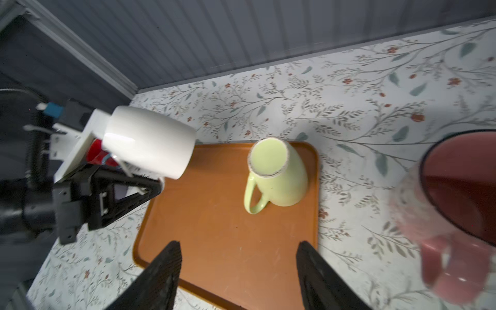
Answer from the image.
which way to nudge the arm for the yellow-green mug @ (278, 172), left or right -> right
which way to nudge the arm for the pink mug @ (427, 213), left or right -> right
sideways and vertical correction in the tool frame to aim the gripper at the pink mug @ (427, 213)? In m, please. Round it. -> 0.16 m right; 0.02 m down
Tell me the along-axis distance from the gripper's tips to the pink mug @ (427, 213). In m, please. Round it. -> 0.05 m
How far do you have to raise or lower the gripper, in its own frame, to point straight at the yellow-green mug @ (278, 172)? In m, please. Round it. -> 0.03 m down
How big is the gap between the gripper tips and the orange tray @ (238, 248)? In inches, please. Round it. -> 9 in
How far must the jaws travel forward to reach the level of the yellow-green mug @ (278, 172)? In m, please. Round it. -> 0.12 m
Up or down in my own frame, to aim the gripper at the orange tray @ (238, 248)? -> down
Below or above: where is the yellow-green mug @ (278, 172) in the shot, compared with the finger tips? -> above
